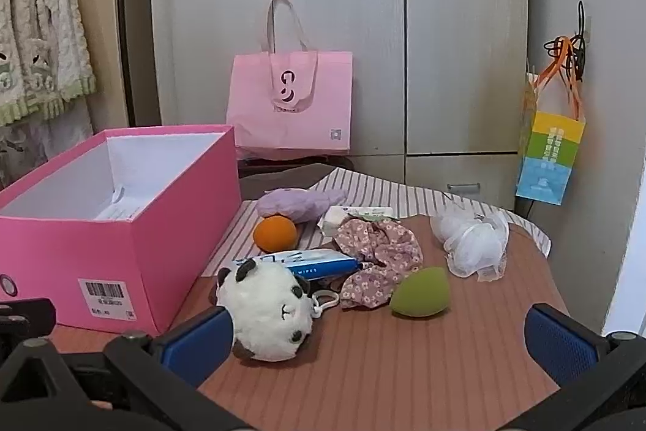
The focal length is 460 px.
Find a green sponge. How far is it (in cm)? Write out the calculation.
Location: (422, 293)
Edge pixels: (391, 298), (449, 289)
Span in the image = √((449 - 391)² + (298 - 289)²) = 59 px
Real span ≈ 5.0 cm
Distance from the camera = focal length · real span / span in the image = 460 · 5.0 / 59 = 39.0 cm
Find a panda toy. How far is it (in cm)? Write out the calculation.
Location: (269, 310)
Edge pixels: (250, 259), (285, 360)
Span in the image = √((285 - 250)² + (360 - 259)²) = 107 px
Real span ≈ 7.7 cm
Distance from the camera = focal length · real span / span in the image = 460 · 7.7 / 107 = 33.1 cm
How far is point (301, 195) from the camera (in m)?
0.501
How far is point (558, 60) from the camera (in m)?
0.867
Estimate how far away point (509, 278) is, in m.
0.449
